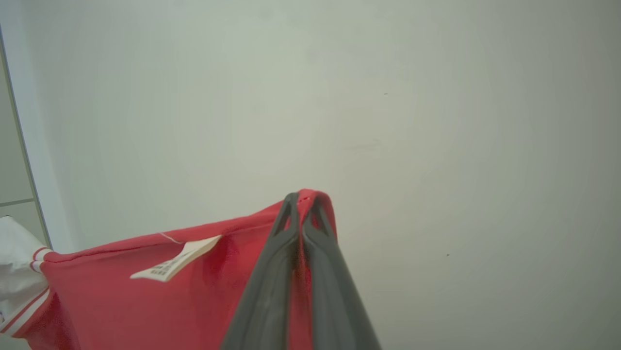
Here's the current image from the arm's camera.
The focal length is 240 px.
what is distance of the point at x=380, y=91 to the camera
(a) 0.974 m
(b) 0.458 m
b
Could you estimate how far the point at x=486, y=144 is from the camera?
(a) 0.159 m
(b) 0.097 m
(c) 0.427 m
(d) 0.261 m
c
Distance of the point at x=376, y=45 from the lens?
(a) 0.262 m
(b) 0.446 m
b
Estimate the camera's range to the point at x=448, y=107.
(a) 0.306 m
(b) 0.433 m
b
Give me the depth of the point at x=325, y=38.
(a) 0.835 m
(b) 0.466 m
b
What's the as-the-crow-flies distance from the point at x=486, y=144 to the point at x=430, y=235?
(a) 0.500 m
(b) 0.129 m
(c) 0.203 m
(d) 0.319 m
c
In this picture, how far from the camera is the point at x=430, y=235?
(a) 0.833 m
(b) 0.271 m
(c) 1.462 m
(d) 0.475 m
d
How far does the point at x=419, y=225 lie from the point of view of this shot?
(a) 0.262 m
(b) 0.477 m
b
